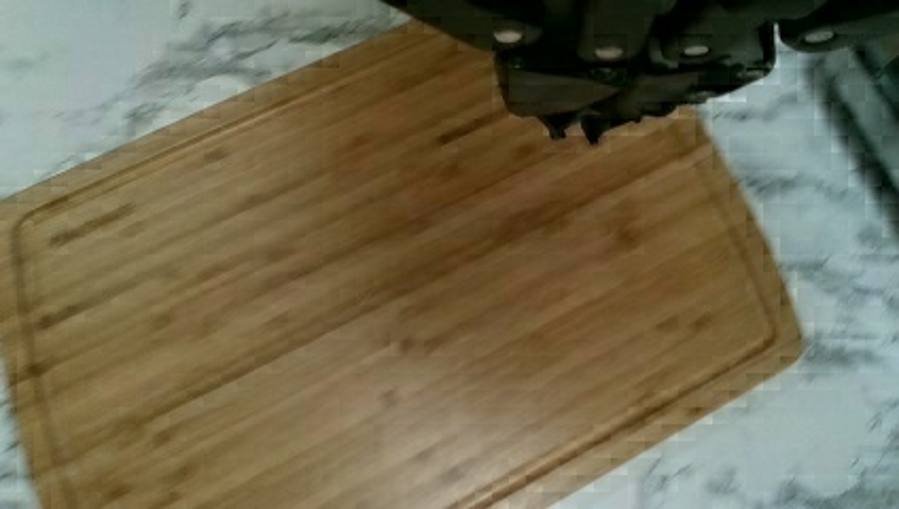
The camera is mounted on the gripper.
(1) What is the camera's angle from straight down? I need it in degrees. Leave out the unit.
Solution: 16
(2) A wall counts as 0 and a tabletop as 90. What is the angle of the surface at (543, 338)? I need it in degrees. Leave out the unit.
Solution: 89
